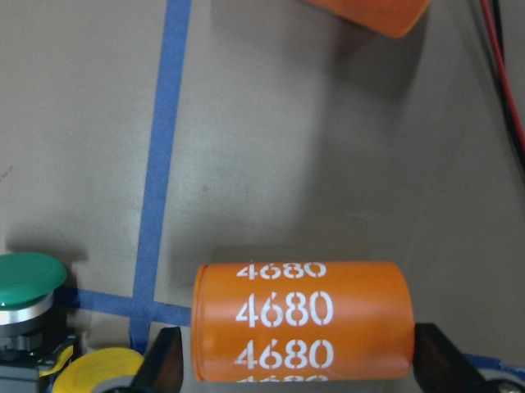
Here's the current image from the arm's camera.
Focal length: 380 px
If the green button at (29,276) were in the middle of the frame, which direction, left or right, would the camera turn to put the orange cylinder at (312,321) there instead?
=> right
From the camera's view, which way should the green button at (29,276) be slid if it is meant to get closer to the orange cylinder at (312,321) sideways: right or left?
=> right
